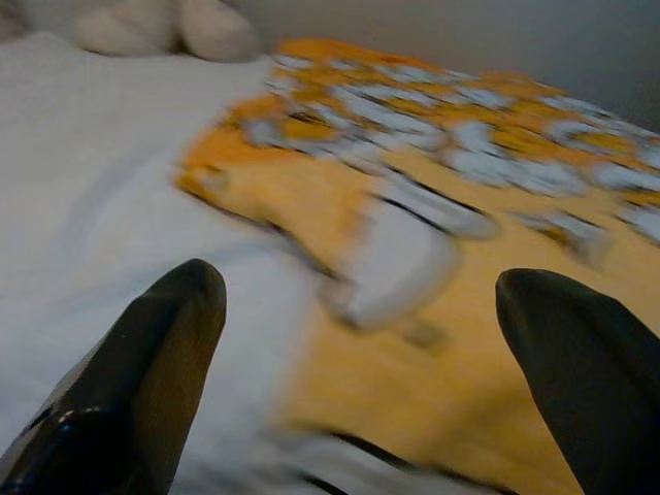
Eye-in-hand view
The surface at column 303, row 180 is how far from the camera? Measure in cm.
42.0 cm

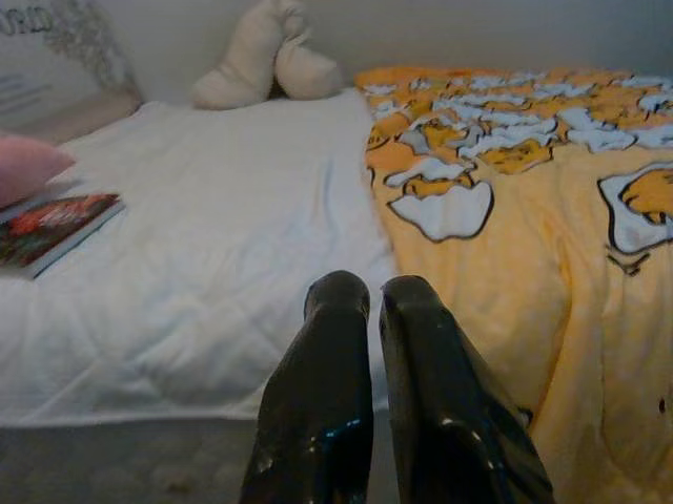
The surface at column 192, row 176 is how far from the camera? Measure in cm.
75.4 cm

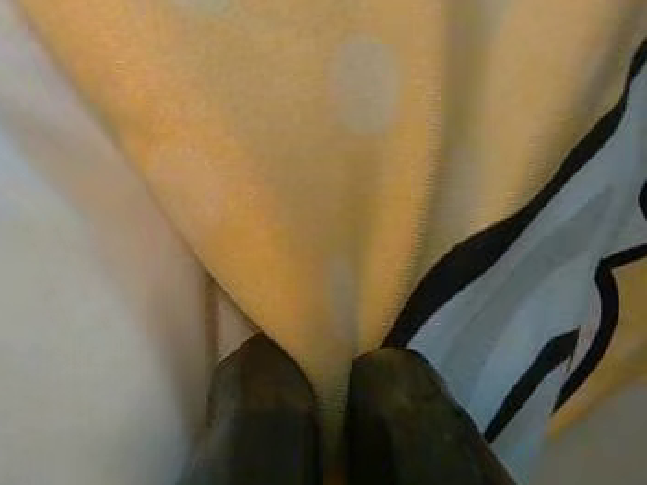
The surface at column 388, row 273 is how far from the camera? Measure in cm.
9.4 cm

